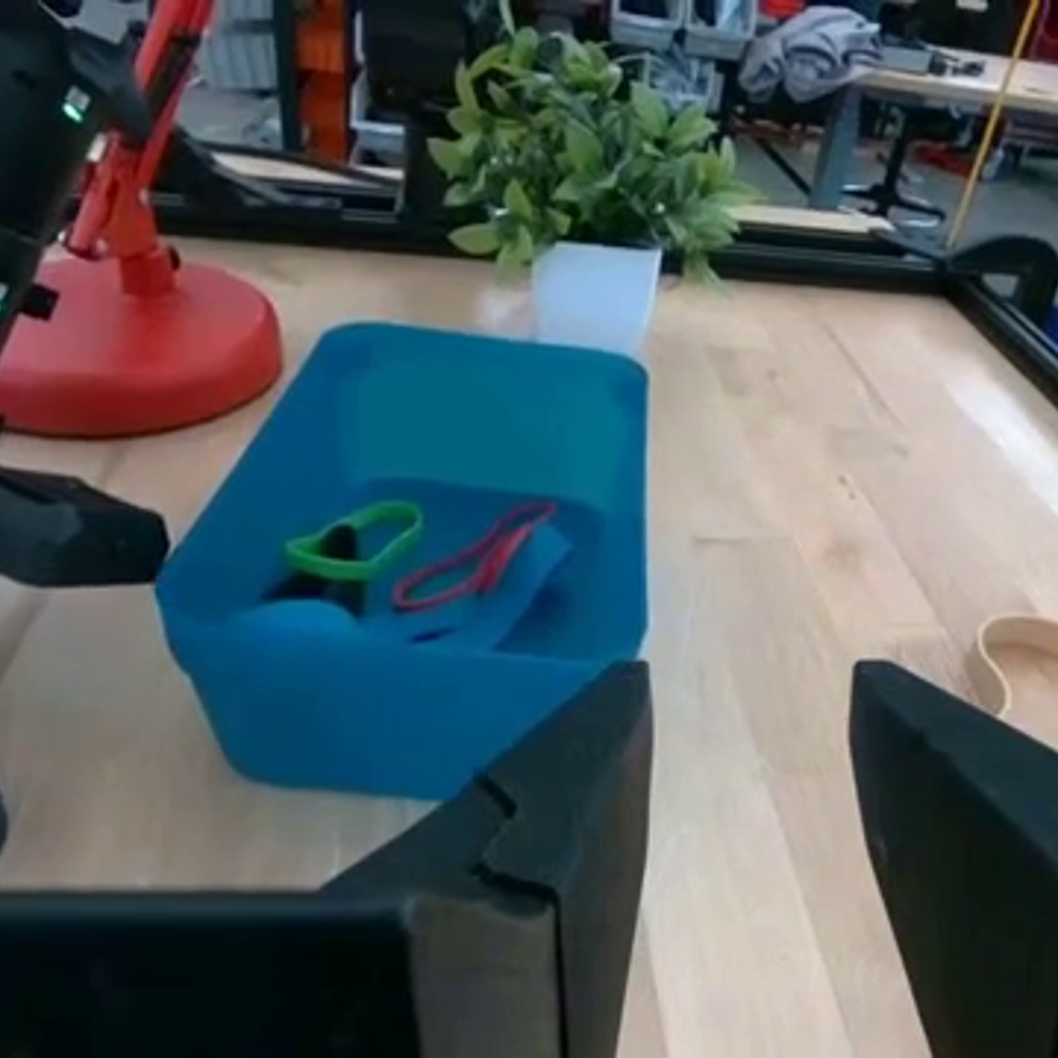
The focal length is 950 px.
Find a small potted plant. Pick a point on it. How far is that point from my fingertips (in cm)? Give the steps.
Where the fingertips would meet: pixel (747, 699), depth ≈ 10.9 cm
Small potted plant: pixel (595, 186), depth ≈ 44.9 cm
Ahead = object depth − fingertip depth = 44.9 − 10.9 = 34.0 cm
Right of the fingertips ≈ -3.9 cm
Down from the fingertips ≈ -18.4 cm
Distance = √(ahead² + right² + down²) = √(34.0² + (-3.9)² + (-18.4)²) = 38.9 cm
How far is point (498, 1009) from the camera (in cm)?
4.5
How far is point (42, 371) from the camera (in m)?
0.393
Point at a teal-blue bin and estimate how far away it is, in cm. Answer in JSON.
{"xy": [462, 424], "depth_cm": 40.1}
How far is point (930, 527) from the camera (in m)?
0.440
